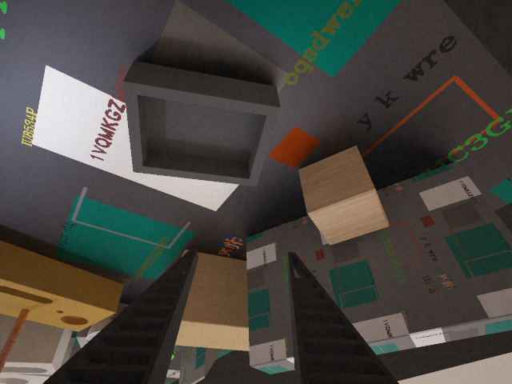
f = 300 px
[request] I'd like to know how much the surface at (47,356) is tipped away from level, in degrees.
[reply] 90°.
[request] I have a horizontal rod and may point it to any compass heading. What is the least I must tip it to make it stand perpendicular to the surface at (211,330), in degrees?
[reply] 90°.
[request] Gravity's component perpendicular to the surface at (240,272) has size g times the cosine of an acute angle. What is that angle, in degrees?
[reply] 90°.
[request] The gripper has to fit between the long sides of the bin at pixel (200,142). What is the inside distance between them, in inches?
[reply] 2.0 inches.
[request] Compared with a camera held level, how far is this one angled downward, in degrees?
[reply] 43°.
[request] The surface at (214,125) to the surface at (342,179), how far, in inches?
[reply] 3.7 inches.
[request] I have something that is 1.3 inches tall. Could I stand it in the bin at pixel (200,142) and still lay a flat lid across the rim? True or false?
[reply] False.
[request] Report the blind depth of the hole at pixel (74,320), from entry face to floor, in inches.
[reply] 0.3 inches.
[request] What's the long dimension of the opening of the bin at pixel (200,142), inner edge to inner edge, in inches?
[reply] 2.8 inches.
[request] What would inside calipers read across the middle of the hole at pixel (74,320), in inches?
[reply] 1.2 inches.
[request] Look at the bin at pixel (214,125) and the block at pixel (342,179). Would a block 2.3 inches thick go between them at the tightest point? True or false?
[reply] False.
